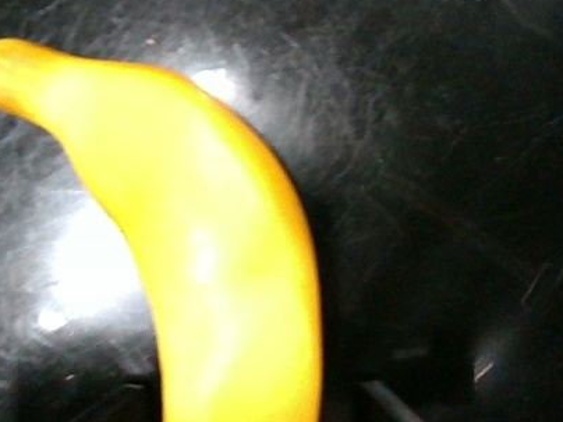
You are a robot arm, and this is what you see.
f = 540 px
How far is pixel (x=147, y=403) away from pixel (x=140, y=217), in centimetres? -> 6.2
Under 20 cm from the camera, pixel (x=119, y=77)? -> Yes.
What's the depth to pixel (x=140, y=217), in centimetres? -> 11.1
